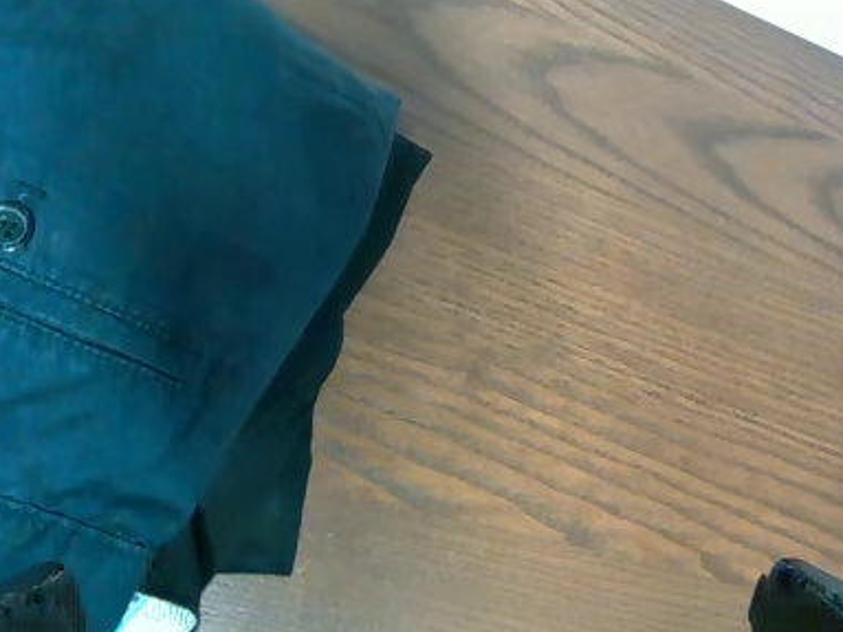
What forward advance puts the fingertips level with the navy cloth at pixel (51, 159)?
14.9 cm.
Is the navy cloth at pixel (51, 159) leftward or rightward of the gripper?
Left for the navy cloth at pixel (51, 159).
